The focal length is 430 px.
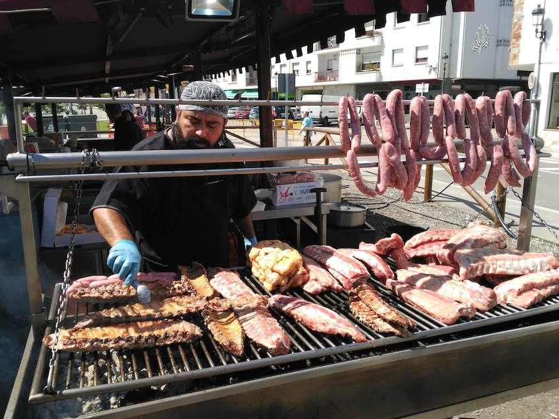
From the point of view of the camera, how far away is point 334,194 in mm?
6680

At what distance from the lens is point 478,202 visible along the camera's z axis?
7476 millimetres

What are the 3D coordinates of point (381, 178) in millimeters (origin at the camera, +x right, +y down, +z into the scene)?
(542, -167, 2294)

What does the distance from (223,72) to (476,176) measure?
10.9 m

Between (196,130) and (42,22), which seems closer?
(196,130)

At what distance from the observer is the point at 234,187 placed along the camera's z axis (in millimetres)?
3167

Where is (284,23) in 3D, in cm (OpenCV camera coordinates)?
(7, -284, 654)

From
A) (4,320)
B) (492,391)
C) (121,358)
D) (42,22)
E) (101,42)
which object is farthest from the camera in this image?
(101,42)

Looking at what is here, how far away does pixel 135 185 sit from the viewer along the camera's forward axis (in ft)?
8.53

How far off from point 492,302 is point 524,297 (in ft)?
0.70

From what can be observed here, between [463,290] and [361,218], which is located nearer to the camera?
[463,290]

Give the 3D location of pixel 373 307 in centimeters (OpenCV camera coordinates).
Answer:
(46, 48, 210)

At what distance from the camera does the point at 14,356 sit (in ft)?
12.1

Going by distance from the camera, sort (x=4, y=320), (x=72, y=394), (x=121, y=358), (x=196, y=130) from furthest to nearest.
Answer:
(x=4, y=320), (x=196, y=130), (x=121, y=358), (x=72, y=394)

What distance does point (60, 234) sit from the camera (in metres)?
4.56

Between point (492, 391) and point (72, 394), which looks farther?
point (492, 391)

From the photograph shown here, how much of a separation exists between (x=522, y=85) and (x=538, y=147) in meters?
37.5

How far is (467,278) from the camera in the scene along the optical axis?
2.54m

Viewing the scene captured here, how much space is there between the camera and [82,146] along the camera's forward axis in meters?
11.6

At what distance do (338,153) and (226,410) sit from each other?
137 centimetres

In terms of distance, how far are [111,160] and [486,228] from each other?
2.47 m

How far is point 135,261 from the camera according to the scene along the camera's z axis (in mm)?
2027

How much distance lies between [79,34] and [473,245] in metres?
5.07
